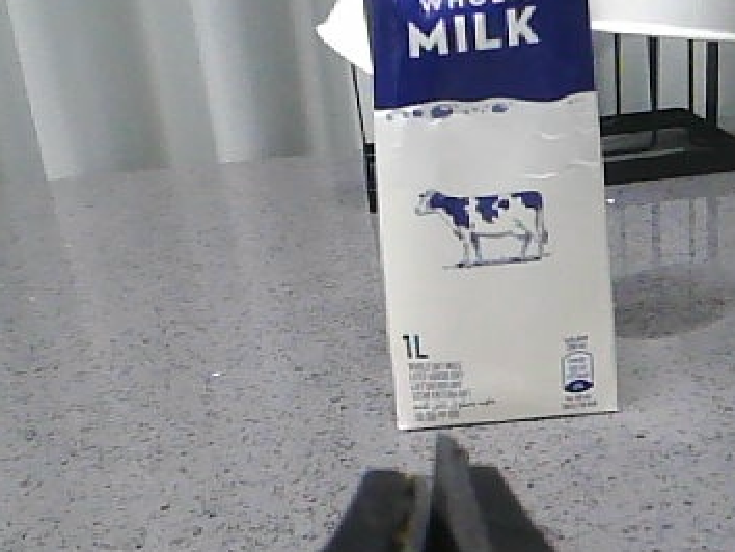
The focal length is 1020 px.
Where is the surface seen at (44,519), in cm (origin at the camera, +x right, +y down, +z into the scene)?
(-9.9, 7.5, 31.8)

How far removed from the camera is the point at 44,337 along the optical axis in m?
0.471

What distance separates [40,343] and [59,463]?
0.407 ft

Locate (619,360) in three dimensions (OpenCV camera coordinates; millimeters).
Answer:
(93, 31, 372)

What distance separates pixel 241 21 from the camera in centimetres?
75.5

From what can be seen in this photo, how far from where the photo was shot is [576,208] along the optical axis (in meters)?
0.306

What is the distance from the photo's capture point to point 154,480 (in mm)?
332

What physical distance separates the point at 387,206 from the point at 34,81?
537 millimetres

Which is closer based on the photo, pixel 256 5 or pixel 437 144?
pixel 437 144

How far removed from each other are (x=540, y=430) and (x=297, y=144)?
1.652 ft

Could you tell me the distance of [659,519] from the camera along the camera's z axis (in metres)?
0.274

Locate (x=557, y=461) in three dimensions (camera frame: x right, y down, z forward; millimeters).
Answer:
(58, 57, 309)

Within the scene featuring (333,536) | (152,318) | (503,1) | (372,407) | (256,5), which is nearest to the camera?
(333,536)

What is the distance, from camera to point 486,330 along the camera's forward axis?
322 millimetres

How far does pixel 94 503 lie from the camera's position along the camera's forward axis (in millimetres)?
324

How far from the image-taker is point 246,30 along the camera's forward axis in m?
0.759

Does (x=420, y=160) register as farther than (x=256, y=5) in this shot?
No

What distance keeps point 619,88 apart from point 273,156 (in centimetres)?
26.5

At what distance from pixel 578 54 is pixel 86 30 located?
1.827ft

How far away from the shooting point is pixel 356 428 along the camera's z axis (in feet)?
1.139

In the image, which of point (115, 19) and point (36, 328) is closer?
point (36, 328)

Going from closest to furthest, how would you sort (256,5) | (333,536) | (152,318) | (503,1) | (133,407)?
(333,536) → (503,1) → (133,407) → (152,318) → (256,5)

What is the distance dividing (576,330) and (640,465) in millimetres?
47
